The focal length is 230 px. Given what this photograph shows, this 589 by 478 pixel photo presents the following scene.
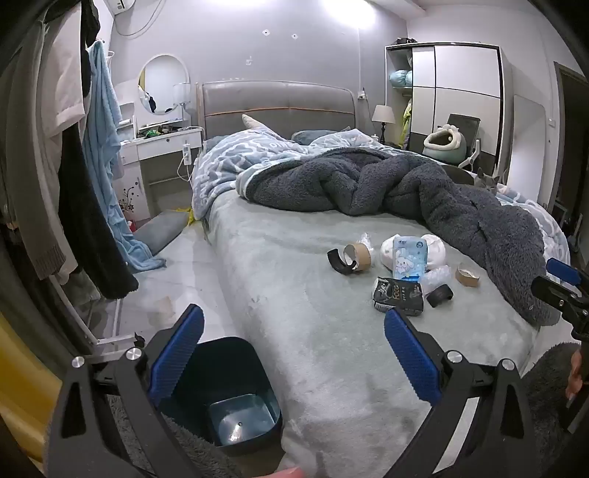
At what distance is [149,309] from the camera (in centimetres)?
82.6

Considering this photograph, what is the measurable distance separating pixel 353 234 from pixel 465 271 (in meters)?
0.252

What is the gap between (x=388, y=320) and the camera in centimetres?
10.9

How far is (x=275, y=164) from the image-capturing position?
0.609 m

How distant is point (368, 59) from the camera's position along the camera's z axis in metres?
1.879

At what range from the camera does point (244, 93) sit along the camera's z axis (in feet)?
4.951

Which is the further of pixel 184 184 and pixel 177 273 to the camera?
pixel 184 184

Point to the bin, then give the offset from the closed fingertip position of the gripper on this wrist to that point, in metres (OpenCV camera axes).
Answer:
(236, 390), offset (-0.156, 0.375, 0.389)

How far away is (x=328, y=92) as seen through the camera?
1.821 metres

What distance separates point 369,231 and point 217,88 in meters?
1.714

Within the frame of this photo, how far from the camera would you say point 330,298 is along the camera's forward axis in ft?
1.020

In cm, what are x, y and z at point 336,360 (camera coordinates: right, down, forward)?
(4.9, 13.2, 22.7)

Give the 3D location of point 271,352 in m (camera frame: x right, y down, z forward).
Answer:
(-0.030, 0.153, 0.291)

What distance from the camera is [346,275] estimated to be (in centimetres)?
35.0

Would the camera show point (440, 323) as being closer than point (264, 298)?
Yes

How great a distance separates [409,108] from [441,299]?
280.7 centimetres

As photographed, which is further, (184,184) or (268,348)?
(184,184)

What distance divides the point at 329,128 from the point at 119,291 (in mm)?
2065
